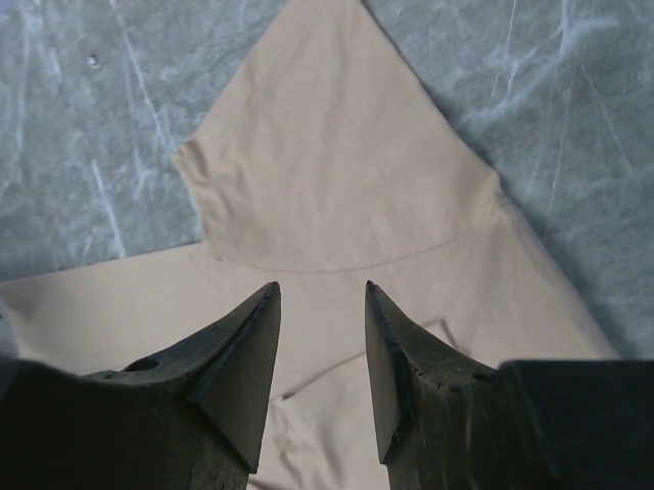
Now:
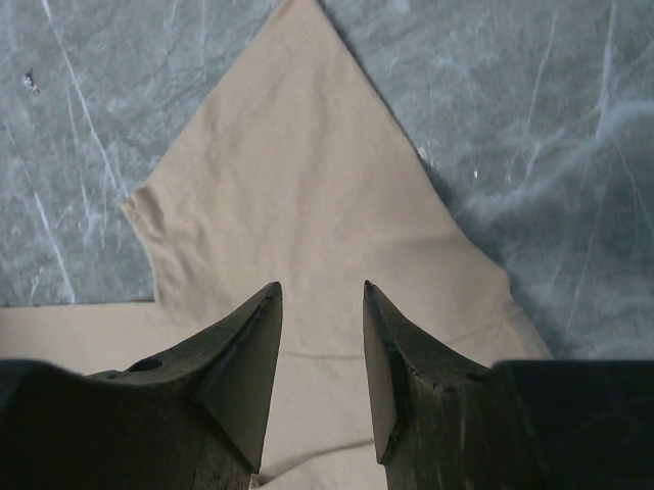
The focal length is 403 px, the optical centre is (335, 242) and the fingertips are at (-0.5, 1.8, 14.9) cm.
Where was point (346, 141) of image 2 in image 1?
[363, 78]
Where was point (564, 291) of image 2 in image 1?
[544, 184]
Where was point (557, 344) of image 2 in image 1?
[541, 229]
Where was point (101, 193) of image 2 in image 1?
[152, 151]
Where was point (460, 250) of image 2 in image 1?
[458, 160]
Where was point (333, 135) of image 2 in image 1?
[351, 75]
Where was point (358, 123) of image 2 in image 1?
[371, 62]
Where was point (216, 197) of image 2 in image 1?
[253, 141]
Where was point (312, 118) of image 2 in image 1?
[334, 63]
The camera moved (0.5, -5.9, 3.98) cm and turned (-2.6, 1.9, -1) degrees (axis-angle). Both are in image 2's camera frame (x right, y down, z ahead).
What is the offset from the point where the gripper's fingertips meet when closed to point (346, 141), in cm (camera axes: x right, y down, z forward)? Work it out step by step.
Match in image 1: (363, 78)
Lens distortion: small
With the camera's turn undone = (363, 78) rotated by (2.6, -1.9, 1) degrees = (353, 57)
Disparity in y = 57 - 141 = -84 px
Pixels from centre = 57 - 242 = -185 px
Depth = (focal length * move down - pixels from centre * move ahead) / disparity = (403 * (-5.9) - (-185) * 3.98) / (-84) = (-2377.7 - (-736.3)) / (-84) = -1641.4 / (-84) = 19.5 cm
Right of the camera = (x - centre x) * depth / focal length = (346 - 335) * 19.5 / 403 = 0.5 cm
Down from the camera = (y - centre y) * depth / focal length = (141 - 242) * 19.5 / 403 = -4.9 cm
Offset = (right, down, depth) - fingertips = (0.5, -4.9, 19.5) - (-0.5, 1.8, 14.9) = (1.0, -6.7, 4.6) cm
Between the fingers? no
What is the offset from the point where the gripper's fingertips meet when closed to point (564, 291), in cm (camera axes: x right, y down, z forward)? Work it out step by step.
Match in image 1: (544, 184)
Lens distortion: small
With the camera's turn undone = (544, 184) rotated by (2.6, -1.9, 1) degrees = (530, 170)
Disparity in y = 170 - 291 = -121 px
Pixels from centre = 170 - 242 = -72 px
Depth = (focal length * move down - pixels from centre * move ahead) / disparity = (403 * (-5.9) - (-72) * 3.98) / (-121) = (-2377.7 - (-286.56)) / (-121) = -2091.14 / (-121) = 17.3 cm
Right of the camera: about 10.0 cm
Down from the camera: about 2.1 cm
Offset = (right, down, depth) - fingertips = (10.0, 2.1, 17.3) - (-0.5, 1.8, 14.9) = (10.5, 0.3, 2.4) cm
Between the fingers? no
